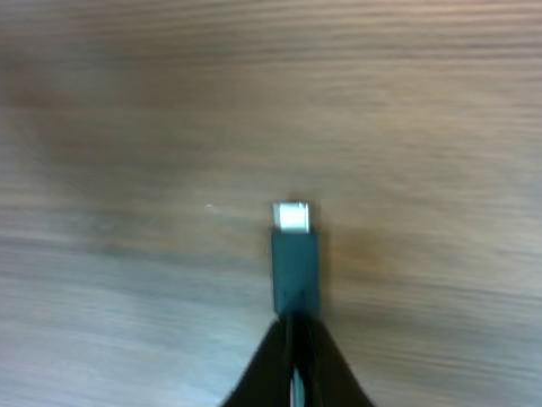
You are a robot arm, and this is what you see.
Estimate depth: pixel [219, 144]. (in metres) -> ~0.10 m.
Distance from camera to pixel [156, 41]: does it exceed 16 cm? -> No.
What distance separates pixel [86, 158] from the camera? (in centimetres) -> ~11 cm.
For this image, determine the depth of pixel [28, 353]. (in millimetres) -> ~127 mm.
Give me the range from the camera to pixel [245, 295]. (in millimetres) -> ~102 mm.
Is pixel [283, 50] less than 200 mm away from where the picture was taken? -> Yes.
